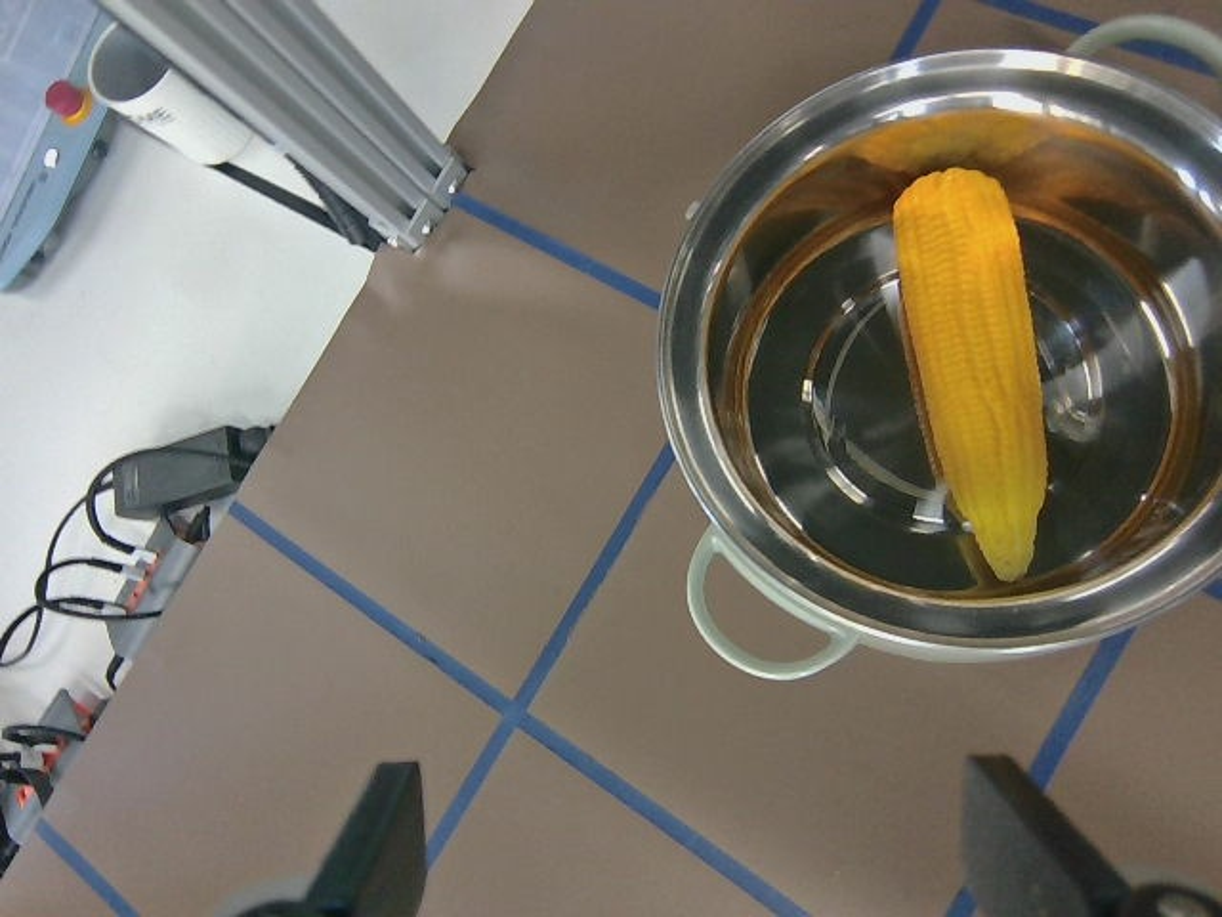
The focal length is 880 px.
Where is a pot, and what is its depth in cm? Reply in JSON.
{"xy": [783, 373], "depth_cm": 43.3}
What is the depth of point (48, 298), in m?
0.745
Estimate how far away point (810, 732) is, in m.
0.446
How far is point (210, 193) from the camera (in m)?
0.715
